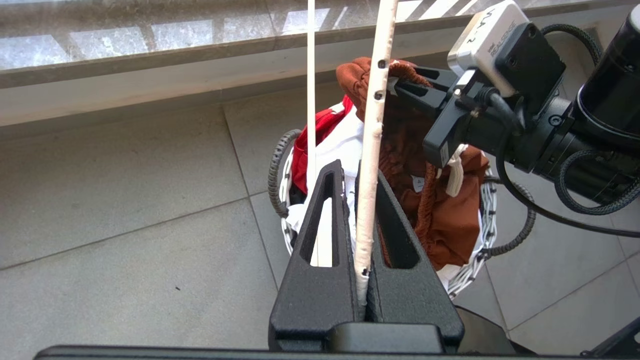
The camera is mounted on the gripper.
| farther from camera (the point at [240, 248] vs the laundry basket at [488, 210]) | point at [240, 248] |
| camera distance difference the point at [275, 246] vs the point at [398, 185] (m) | 0.407 |
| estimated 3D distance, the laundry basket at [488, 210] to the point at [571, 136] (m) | 0.360 |
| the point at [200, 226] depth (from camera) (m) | 0.743 |
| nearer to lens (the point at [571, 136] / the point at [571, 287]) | point at [571, 136] |
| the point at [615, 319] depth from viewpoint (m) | 1.122 |
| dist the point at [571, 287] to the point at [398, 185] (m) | 1.068 |
